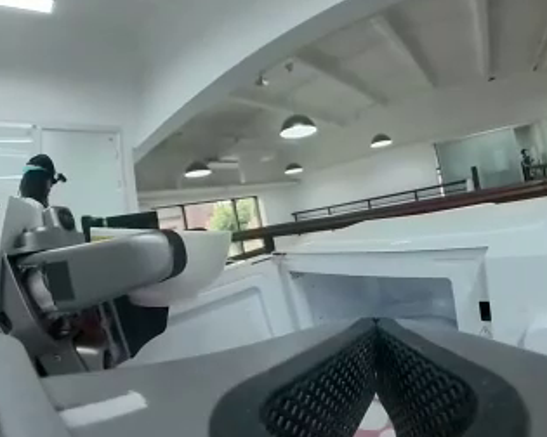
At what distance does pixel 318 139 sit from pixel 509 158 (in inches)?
173.87

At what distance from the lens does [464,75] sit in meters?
4.01

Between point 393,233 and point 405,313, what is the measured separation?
0.26 meters

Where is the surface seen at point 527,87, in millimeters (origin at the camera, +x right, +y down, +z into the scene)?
(4841, -2609, 3123)

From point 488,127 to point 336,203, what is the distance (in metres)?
3.87

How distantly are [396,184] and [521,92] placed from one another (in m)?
3.40

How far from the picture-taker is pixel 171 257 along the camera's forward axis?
0.14 meters

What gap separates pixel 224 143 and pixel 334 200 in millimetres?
2866

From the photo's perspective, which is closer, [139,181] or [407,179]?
[407,179]

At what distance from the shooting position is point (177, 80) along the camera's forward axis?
2334 millimetres

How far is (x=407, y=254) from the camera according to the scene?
0.813ft

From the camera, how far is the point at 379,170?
5276 mm

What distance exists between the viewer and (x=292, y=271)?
43.6 centimetres

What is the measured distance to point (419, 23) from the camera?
112.40 inches

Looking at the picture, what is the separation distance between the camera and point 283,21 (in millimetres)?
1392

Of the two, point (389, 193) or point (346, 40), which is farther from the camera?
point (389, 193)

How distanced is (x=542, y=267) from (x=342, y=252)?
227mm

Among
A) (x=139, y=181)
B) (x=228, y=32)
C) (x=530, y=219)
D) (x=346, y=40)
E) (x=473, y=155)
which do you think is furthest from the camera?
(x=139, y=181)

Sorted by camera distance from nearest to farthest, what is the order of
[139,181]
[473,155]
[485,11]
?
[485,11] < [473,155] < [139,181]

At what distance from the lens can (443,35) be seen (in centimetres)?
300.4

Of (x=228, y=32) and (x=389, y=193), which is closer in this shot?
(x=228, y=32)

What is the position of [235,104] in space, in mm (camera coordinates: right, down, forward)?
(-810, -2097, 4895)

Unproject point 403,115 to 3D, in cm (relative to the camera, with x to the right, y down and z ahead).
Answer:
(281.3, -234.2, 508.0)
